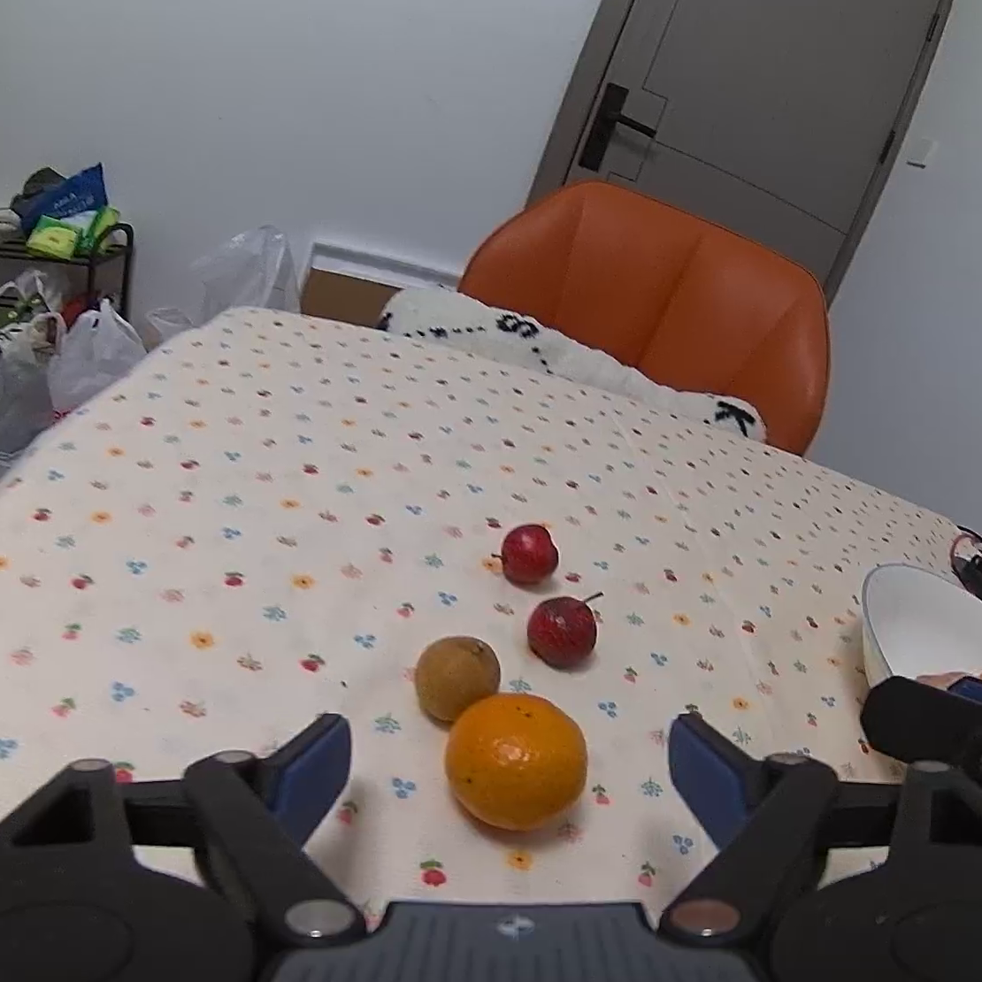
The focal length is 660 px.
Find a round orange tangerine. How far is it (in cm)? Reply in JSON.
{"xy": [514, 760], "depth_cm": 16.4}
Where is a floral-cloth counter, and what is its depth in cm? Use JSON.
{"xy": [210, 525], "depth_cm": 23.8}
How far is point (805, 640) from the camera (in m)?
0.31
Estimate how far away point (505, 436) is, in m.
0.38
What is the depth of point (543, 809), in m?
0.17
